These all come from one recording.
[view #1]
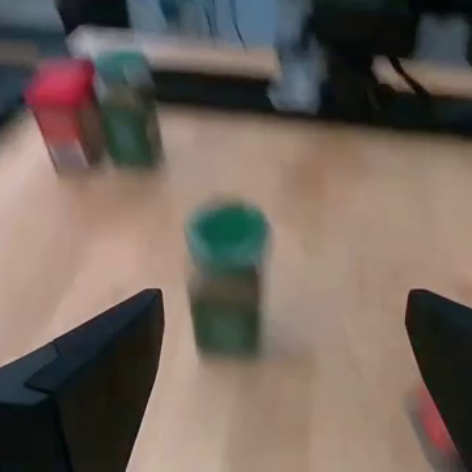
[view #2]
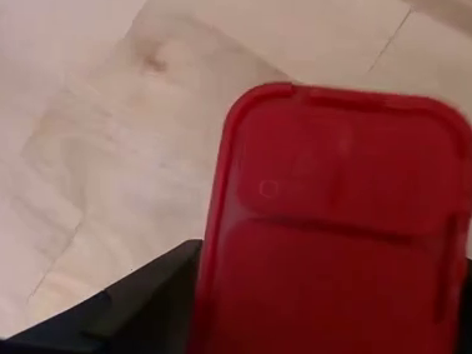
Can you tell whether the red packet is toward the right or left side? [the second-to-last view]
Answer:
left
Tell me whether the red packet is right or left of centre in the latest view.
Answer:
right
